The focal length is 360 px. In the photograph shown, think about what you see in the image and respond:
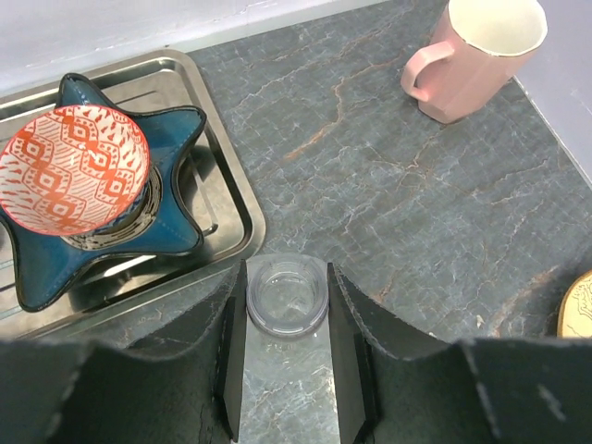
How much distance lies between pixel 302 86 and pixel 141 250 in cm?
24.5

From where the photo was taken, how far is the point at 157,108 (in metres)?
0.38

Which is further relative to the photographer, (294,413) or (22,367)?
(294,413)

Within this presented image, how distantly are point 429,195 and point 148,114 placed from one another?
0.28 m

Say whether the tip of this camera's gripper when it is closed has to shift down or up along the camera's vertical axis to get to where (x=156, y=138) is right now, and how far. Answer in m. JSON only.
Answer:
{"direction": "up", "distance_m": 0.099}

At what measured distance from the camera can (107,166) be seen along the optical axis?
33.5cm

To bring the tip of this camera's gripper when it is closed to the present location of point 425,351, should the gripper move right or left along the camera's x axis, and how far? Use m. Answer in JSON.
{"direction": "right", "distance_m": 0.026}

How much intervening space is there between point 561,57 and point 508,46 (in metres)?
0.15

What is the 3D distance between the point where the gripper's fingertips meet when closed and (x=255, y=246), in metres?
0.19

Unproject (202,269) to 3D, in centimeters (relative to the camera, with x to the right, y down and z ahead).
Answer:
(-8.3, 4.2, 32.6)

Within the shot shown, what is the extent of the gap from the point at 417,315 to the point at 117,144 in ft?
1.04

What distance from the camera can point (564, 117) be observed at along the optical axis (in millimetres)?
413

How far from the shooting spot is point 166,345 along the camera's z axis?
7.3cm

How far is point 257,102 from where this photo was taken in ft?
1.29

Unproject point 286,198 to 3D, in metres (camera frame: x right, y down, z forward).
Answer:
(-0.008, -0.024, 0.358)

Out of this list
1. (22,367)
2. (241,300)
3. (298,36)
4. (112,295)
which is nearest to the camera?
(22,367)

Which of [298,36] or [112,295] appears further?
[298,36]

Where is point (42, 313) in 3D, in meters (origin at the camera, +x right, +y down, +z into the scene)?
(-0.218, 0.078, 0.310)

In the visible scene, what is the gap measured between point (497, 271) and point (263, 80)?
1.031 feet

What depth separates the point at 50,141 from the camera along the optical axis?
1.024ft

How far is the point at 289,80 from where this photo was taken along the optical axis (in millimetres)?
405

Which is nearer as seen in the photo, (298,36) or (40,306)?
(40,306)

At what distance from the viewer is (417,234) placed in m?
0.35

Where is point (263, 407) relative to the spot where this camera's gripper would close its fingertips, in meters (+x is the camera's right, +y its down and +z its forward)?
(-0.024, 0.132, 0.147)

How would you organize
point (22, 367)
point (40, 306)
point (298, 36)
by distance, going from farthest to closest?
point (298, 36), point (40, 306), point (22, 367)

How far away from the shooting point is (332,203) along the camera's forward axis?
35.9 centimetres

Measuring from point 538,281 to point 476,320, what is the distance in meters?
0.08
